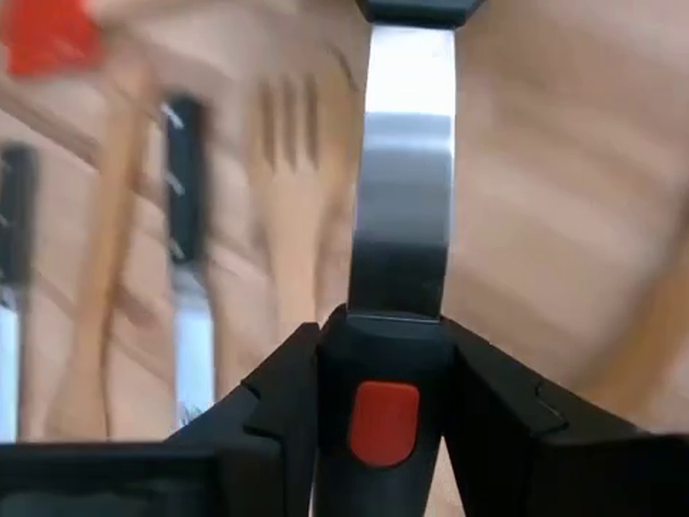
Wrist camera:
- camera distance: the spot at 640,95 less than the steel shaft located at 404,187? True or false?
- False.
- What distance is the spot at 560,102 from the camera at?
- Approx. 8in.
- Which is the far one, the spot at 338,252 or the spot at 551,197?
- The spot at 338,252.
